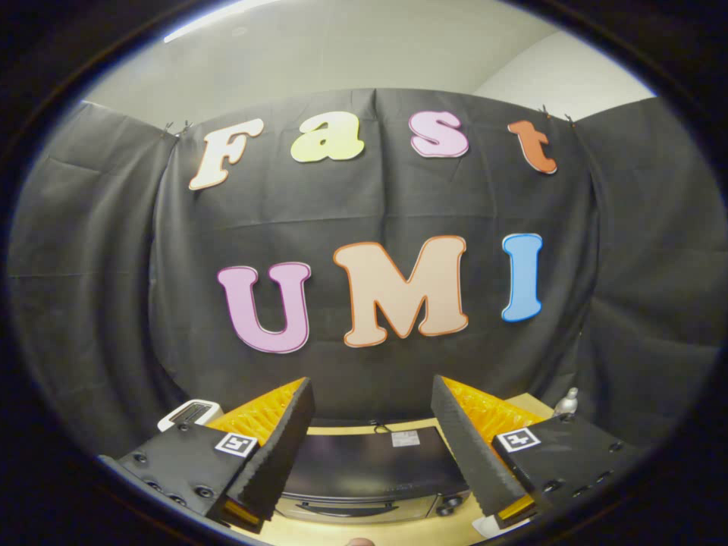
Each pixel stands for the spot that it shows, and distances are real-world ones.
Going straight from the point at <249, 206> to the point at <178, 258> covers 34.1 centimeters.
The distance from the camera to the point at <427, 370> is 68.8 centimeters.
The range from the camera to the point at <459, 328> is 68.9 centimeters.
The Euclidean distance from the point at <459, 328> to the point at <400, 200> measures 47.2 centimeters.
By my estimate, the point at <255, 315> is 69.5 centimeters from the camera.
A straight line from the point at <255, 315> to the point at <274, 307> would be 7.2 centimeters long.
